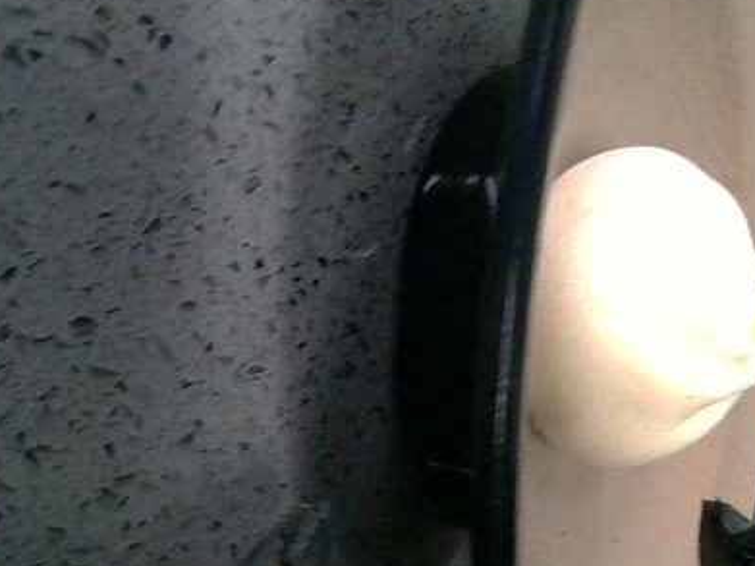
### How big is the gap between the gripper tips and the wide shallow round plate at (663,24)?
132 mm

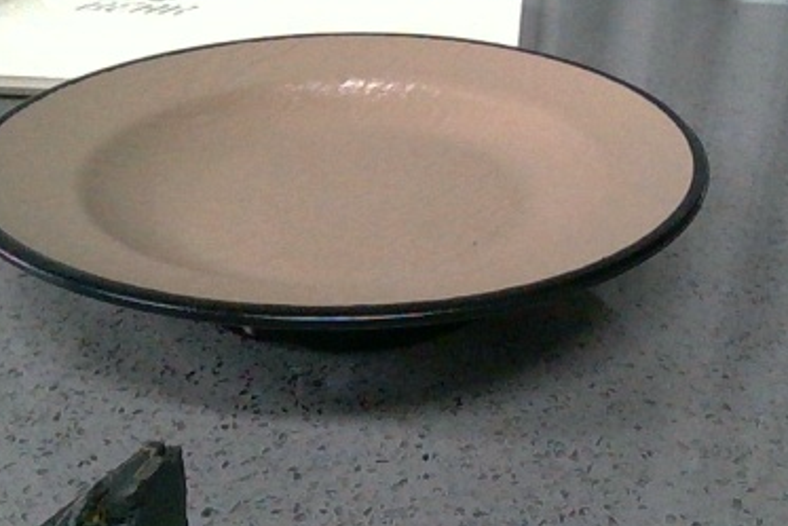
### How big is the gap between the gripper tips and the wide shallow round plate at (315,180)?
222 mm

